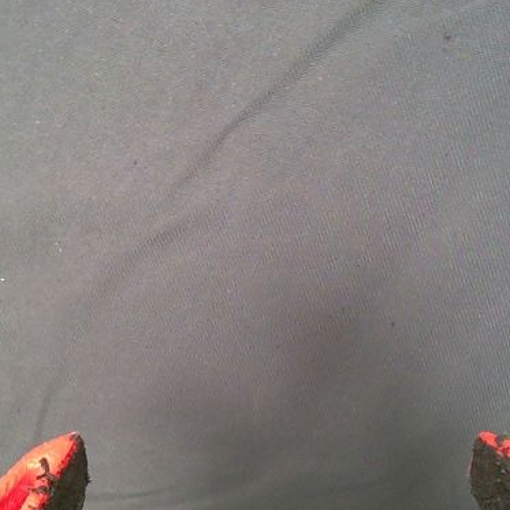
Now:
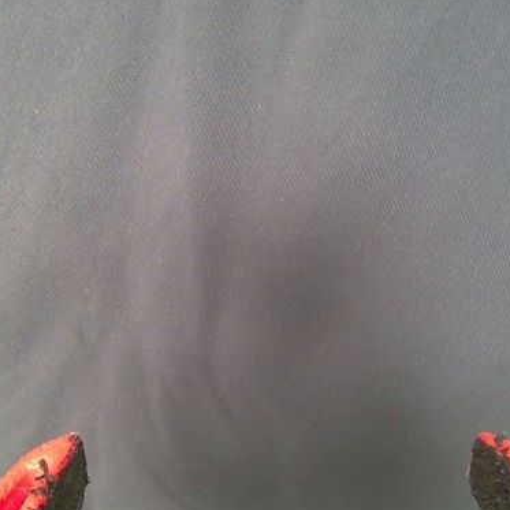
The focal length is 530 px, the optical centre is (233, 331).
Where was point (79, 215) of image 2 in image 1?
[482, 395]
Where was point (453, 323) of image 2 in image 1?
out of view
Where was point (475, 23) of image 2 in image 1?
out of view
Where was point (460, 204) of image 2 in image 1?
out of view
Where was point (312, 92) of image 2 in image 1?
out of view
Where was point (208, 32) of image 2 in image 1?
out of view
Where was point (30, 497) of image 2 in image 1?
on the gripper
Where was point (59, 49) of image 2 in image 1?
[506, 272]
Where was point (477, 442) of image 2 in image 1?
on the gripper
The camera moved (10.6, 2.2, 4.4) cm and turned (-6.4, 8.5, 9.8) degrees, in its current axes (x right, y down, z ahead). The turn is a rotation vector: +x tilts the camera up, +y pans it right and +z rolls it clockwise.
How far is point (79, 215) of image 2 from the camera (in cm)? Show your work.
Same point in image 1: (482, 395)
Lens distortion: small
Corrected for the turn = (482, 395) rotated by (6.4, -8.5, -9.8) degrees = (393, 300)
Disparity in x = 393 - 79 = 314 px
Pixels from centre = 393 - 233 = 160 px
Depth = (focal length * move right - pixels from centre * move ahead) / disparity = (530 * 10.6 - 160 * 4.4) / 314 = (5618 - 704) / 314 = 4914 / 314 = 15.6 cm
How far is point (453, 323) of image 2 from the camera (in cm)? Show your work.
Same point in image 1: out of view, so can't triangulate
Depth: about 18.4 cm
